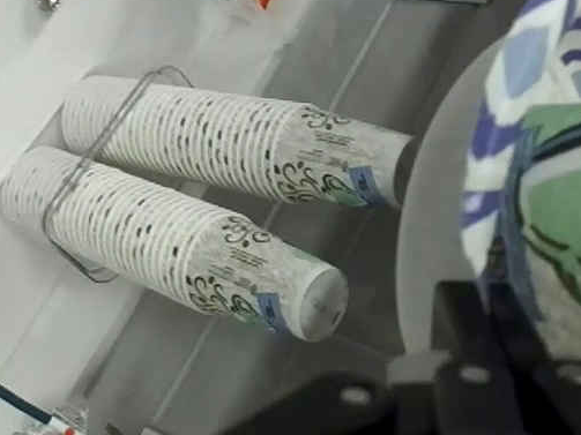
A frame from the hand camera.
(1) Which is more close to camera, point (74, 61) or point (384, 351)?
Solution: point (384, 351)
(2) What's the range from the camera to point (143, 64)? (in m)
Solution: 0.954
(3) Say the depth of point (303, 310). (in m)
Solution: 0.631
